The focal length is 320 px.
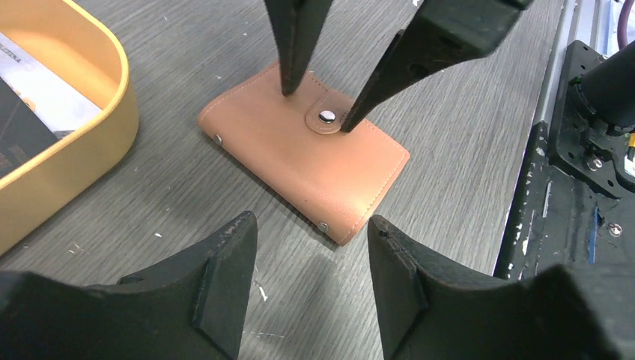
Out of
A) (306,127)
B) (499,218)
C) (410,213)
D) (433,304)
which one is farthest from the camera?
(499,218)

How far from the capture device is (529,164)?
0.261 metres

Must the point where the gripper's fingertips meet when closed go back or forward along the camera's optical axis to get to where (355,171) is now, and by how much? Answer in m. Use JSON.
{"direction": "forward", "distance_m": 0.028}

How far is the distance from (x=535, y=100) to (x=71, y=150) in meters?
0.356

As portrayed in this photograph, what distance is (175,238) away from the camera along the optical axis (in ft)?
0.510

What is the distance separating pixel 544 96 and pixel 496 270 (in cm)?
20.3

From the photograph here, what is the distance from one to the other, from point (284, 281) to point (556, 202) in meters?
0.224

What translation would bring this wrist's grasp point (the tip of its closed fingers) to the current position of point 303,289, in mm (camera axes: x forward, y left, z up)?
(15, 4, -37)

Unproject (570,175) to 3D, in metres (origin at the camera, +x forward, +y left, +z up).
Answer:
(0.267, -0.211, 0.005)

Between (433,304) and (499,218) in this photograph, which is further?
(499,218)

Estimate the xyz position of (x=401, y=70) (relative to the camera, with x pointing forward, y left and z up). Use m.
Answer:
(0.125, -0.033, 0.043)

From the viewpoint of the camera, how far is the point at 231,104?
0.573ft

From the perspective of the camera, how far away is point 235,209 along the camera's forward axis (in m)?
0.171

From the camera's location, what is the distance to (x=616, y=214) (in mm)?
257

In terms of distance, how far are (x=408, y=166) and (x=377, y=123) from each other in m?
0.037

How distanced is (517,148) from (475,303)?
26.1cm

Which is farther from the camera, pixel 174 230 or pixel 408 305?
pixel 174 230

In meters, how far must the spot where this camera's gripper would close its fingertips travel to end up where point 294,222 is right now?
0.030

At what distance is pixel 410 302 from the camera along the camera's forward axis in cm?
8.3

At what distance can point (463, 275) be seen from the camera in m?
0.077

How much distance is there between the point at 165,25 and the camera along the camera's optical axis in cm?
20.7

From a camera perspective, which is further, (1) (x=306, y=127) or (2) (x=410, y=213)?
(2) (x=410, y=213)

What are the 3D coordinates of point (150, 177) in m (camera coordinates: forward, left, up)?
(0.164, 0.085, 0.003)

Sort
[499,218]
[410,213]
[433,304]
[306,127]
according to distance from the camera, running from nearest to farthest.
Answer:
[433,304], [306,127], [410,213], [499,218]

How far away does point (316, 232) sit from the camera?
17.9 cm

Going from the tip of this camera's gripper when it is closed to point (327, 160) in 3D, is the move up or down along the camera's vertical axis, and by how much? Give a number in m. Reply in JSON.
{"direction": "up", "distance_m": 0.030}
